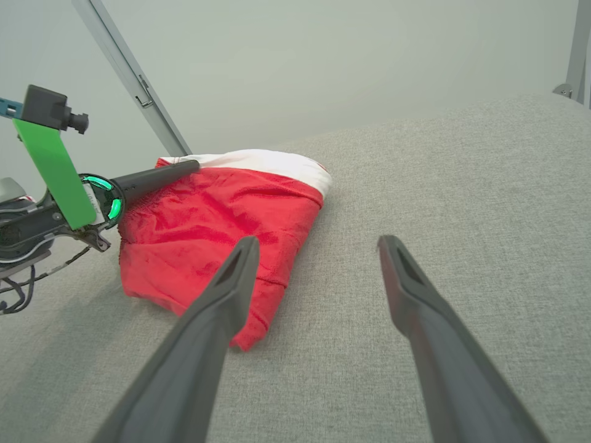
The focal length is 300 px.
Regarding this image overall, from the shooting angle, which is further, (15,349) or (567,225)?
(15,349)

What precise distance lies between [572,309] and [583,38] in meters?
0.653

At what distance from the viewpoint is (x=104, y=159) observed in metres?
0.946

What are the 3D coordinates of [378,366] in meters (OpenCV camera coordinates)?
(0.050, 0.087, 0.180)

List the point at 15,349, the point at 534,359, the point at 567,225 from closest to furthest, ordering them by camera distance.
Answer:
the point at 534,359 → the point at 567,225 → the point at 15,349

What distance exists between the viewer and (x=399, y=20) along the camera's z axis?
57.1 cm

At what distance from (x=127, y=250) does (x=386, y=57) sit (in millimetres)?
609

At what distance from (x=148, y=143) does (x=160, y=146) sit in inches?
1.44

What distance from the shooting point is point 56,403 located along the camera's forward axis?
0.251m

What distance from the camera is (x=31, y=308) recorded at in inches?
13.63

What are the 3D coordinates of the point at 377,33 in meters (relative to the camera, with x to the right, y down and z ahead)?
(0.165, -0.378, 0.596)

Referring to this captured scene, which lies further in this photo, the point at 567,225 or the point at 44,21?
the point at 44,21

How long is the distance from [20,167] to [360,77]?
1144mm

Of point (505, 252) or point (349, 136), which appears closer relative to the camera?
point (505, 252)

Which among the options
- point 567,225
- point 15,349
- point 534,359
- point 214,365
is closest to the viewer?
point 214,365

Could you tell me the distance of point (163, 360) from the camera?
0.063 metres

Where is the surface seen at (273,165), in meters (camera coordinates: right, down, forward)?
(-0.020, -0.051, 0.278)

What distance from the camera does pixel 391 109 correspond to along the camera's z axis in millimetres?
687

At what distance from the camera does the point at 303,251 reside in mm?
262

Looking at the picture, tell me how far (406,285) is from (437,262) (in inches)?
5.85

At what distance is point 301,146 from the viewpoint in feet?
1.396

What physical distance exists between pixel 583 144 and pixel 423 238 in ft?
0.609

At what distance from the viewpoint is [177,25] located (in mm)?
668
